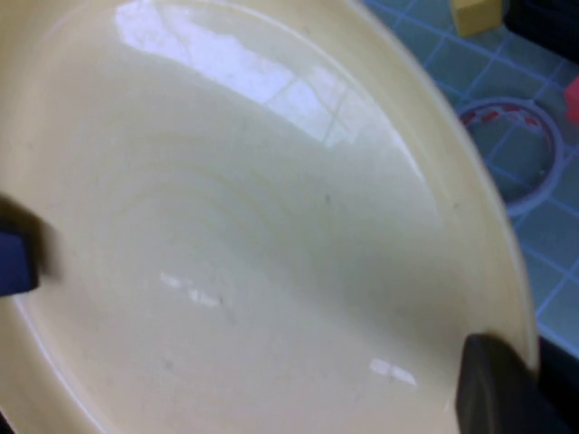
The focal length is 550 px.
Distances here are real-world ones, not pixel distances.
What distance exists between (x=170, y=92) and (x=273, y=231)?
1.83 inches

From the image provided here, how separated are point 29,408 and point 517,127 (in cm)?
39.2

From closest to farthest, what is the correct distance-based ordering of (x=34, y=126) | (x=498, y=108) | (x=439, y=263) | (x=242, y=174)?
(x=439, y=263) → (x=242, y=174) → (x=34, y=126) → (x=498, y=108)

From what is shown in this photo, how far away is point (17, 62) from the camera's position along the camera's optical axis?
0.542 ft

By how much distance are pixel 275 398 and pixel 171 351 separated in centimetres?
3.8

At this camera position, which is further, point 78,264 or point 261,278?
point 78,264

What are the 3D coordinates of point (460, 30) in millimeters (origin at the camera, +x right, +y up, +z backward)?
(149, 171, -474)

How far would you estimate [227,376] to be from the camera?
167 mm

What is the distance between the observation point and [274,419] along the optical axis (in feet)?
0.53

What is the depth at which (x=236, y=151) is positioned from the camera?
14.4 cm

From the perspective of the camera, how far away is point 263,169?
0.14 meters

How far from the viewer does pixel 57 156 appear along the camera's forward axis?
0.579 feet

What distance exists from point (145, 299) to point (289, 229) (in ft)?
0.20

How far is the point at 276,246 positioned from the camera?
0.481ft

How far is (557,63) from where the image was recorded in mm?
440

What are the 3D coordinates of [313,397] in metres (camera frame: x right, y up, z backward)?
(0.007, -0.047, -0.154)

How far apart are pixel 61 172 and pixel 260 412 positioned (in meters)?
0.10

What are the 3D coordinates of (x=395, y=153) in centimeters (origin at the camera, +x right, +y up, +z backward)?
(2.4, 1.7, -12.1)

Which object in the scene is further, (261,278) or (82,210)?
(82,210)

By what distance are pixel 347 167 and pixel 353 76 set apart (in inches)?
0.83

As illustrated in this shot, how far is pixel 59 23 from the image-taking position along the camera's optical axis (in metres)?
0.16

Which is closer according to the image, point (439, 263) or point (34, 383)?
point (439, 263)

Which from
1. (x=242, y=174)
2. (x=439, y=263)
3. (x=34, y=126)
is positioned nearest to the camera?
(x=439, y=263)
